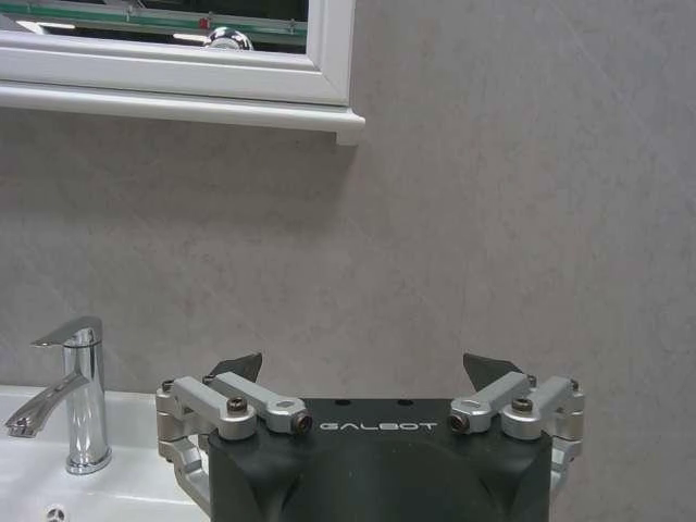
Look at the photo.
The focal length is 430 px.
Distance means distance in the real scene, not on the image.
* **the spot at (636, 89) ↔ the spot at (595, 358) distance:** 37 cm
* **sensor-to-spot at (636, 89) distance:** 55 cm
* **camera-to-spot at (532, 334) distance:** 59 cm
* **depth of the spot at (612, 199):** 57 cm
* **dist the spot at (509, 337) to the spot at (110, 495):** 54 cm
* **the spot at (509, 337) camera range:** 59 cm
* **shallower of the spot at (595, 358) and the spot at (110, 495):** The spot at (110, 495)
